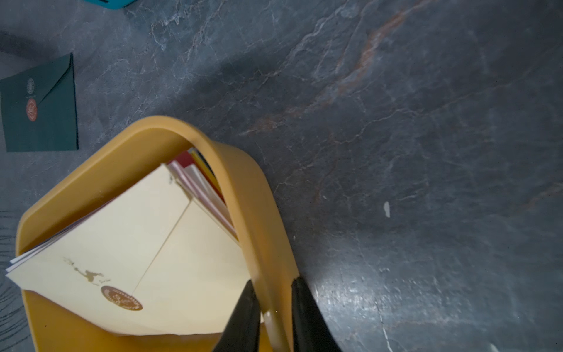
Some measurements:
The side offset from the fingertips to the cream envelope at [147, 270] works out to 8.8 cm to the left.
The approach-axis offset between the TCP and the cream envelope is 2.9 cm.
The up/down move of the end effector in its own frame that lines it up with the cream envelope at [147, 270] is 2.5 cm down.
